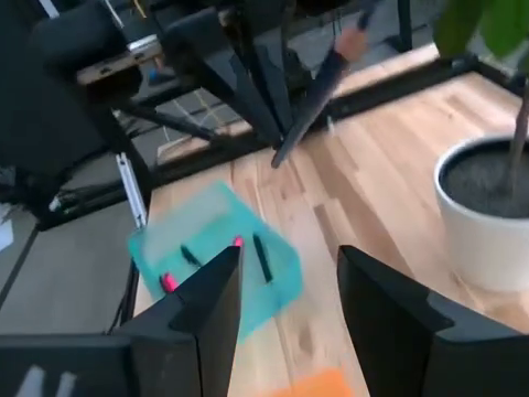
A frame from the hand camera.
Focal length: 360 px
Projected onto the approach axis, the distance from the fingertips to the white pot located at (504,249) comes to 20.1 centimetres.
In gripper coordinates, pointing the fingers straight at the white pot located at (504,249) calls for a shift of 22.0 centimetres to the right and 10.6 centimetres down.
